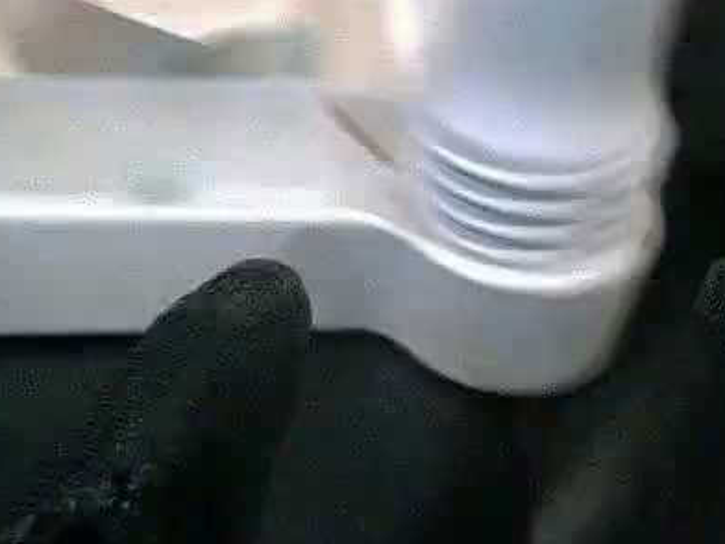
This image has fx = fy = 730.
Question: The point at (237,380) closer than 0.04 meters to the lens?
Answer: No.

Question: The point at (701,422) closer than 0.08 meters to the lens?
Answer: No.

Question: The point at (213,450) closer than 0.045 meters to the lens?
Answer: No.

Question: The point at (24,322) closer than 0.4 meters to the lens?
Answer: Yes.

